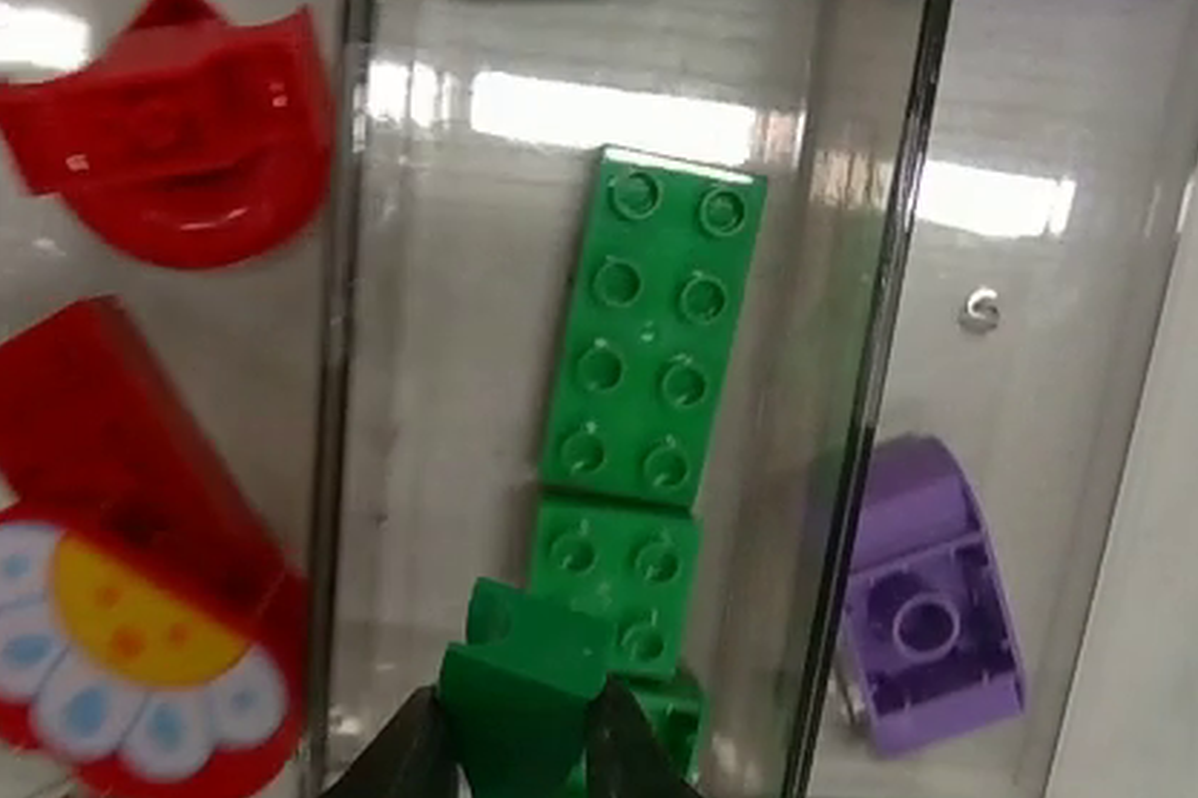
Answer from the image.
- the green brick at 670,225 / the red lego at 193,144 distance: 84 mm.
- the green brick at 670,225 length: 62 mm.
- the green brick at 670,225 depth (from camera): 208 mm.
